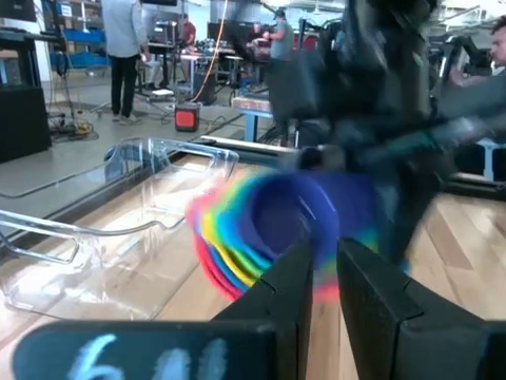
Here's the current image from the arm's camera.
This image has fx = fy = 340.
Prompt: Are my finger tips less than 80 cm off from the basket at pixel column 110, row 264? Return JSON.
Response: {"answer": true}

